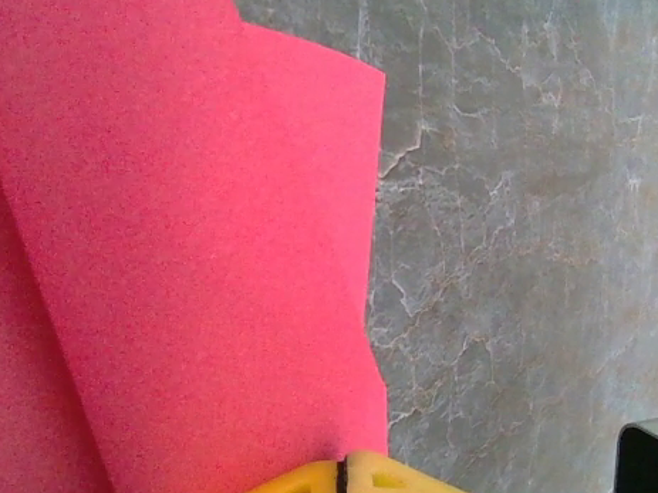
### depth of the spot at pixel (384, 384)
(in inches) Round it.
5 inches.

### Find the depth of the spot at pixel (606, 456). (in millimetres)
292 millimetres.

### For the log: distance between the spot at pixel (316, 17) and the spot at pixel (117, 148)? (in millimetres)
46 millimetres.

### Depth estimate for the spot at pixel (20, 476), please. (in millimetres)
62 millimetres.

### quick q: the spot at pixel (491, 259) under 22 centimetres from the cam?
Yes.

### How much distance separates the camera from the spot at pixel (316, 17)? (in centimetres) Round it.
10 centimetres.

